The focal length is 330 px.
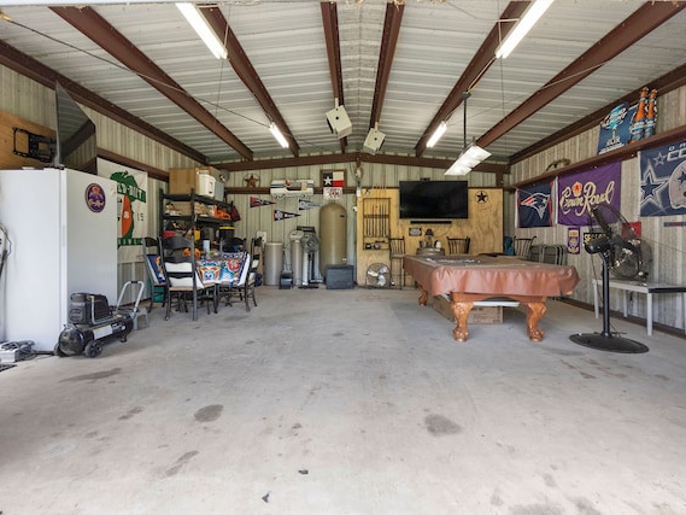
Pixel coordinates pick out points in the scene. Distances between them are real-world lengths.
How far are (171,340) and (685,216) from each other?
6485mm

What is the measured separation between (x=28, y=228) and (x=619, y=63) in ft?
23.7

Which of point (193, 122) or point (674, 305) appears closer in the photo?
point (674, 305)

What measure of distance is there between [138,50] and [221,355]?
157 inches

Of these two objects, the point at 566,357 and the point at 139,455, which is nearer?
the point at 139,455

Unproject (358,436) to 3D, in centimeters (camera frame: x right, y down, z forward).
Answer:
(9, 104, 193)

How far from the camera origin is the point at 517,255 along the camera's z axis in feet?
27.3

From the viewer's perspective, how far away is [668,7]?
10.1ft

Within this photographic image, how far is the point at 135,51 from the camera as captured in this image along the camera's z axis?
14.1 feet

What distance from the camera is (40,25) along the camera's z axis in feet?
11.9

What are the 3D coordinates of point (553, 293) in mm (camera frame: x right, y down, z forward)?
(2308, 394, 3574)

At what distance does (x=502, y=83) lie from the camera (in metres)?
5.09

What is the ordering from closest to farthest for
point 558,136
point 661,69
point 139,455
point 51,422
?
1. point 139,455
2. point 51,422
3. point 661,69
4. point 558,136

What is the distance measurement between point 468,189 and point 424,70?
15.0 feet

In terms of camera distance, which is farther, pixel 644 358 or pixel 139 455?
pixel 644 358

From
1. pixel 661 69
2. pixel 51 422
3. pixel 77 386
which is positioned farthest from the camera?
pixel 661 69

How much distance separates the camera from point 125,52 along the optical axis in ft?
13.6

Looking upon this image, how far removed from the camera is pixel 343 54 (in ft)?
15.9

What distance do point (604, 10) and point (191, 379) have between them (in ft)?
17.8

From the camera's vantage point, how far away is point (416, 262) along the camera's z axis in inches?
207

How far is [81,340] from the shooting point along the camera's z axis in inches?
127

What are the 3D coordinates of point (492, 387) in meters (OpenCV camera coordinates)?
(1.17, 1.02, 2.57)

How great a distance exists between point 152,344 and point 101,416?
5.58 feet
